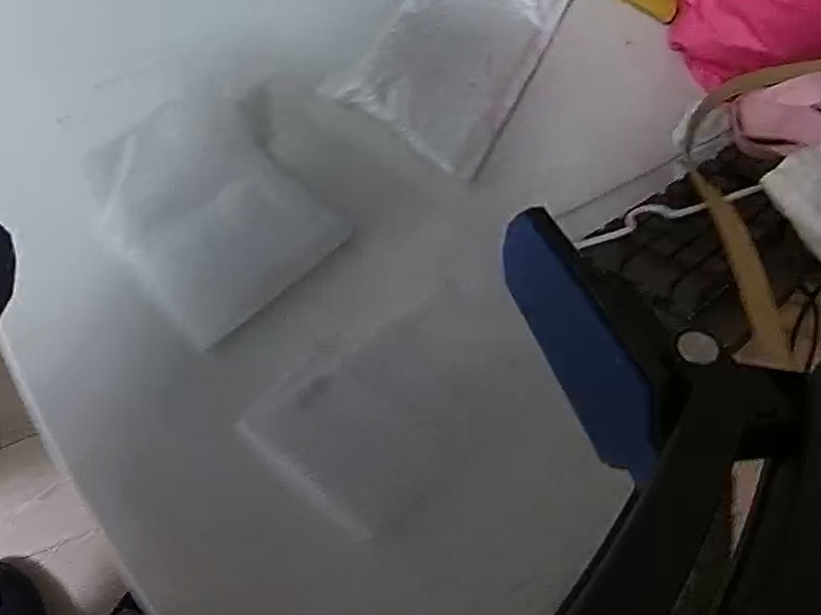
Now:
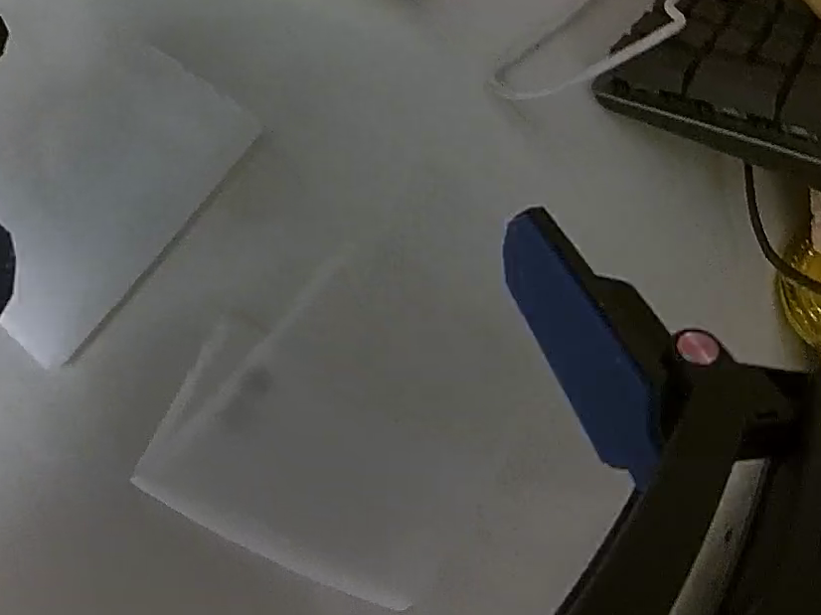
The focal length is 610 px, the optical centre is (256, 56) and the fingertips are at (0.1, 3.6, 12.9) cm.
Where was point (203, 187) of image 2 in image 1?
[311, 264]
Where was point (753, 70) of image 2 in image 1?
[667, 265]
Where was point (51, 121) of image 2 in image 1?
[224, 202]
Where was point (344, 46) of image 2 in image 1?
[417, 203]
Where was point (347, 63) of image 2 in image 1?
[416, 214]
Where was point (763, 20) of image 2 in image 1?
[693, 235]
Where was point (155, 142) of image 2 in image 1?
[287, 232]
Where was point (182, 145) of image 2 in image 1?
[300, 234]
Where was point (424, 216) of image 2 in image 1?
[443, 311]
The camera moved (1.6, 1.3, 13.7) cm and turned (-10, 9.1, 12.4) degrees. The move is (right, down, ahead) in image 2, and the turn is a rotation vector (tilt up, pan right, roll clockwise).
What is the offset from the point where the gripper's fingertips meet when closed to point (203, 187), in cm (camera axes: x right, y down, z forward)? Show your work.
Match in image 1: (311, 264)
Lens distortion: too large to triangulate
Estimated depth: about 18.9 cm
Right of the camera = (x - centre x) * depth / focal length = (203 - 256) * 18.9 / 610 = -1.6 cm
Down from the camera = (y - centre y) * depth / focal length = (187 - 56) * 18.9 / 610 = 4.1 cm
From the fingertips = (right, down, depth) - fingertips = (-1.6, 4.1, 18.9) - (0.1, 3.6, 12.9) = (-1.7, 0.5, 6.0) cm
Would the fingertips close on that exact spot? no
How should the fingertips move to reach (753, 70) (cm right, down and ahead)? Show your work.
Match in image 1: (667, 265)
Lens distortion: large, but it has little effect on this depth
With the camera's turn undone = (667, 265) rotated by (10, -9.1, -12.4) degrees = (549, 68)
Shift in x = 549 - 753 = -204 px
Pixels from centre = 549 - 256 = 293 px
Depth = (focal length * move right - pixels from centre * move ahead) / shift = (610 * 1.6 - 293 * 13.7) / (-204) = (976 - 4014.1) / (-204) = -3038.1 / (-204) = 14.9 cm
Right of the camera: about 16.2 cm
Down from the camera: about 0.5 cm
From the fingertips = (right, down, depth) - fingertips = (16.2, 0.5, 14.9) - (0.1, 3.6, 12.9) = (16.1, -3.1, 2.0) cm
Would the fingertips close on that exact spot? no
